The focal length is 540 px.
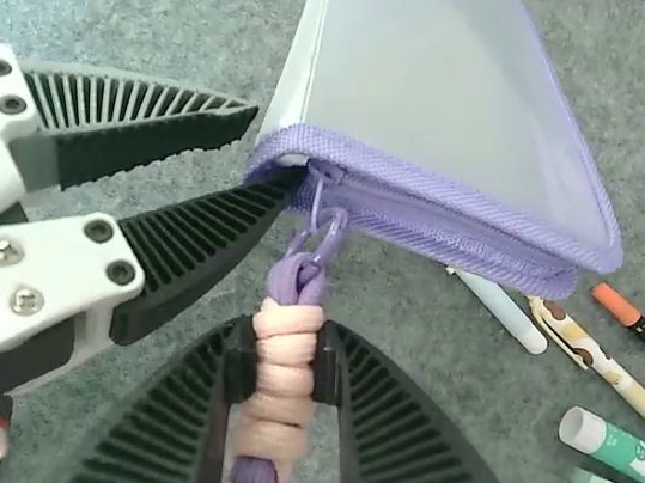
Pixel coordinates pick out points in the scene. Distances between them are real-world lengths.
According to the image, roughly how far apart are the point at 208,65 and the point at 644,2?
0.262 m

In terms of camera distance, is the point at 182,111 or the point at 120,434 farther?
the point at 182,111

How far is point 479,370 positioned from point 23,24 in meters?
0.319

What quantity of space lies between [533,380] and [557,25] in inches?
8.09

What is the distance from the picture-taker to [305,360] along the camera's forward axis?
0.414 ft

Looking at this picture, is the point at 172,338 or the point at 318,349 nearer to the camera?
the point at 318,349

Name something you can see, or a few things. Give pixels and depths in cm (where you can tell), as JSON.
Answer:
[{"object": "cream pen", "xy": [596, 362], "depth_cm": 29.7}, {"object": "white pen", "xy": [501, 309], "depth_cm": 29.7}, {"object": "translucent purple-edged pouch", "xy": [442, 93]}, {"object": "pink-and-purple zipper strap", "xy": [286, 344], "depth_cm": 12.5}, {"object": "green glue stick", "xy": [627, 439], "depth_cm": 28.5}]

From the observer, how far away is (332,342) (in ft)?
0.406

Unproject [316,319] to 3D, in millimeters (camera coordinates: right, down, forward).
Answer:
(-1, 19, 130)

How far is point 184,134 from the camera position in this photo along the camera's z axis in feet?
0.527

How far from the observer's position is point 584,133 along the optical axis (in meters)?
0.320

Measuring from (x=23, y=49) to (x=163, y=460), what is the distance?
295 mm

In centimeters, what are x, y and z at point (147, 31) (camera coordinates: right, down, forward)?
(-10.0, -12.0, 30.9)

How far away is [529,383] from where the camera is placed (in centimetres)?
29.9

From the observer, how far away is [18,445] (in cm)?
27.1

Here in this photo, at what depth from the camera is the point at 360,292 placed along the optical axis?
298 millimetres

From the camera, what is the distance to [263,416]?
0.124 metres

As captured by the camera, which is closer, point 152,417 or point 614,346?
point 152,417
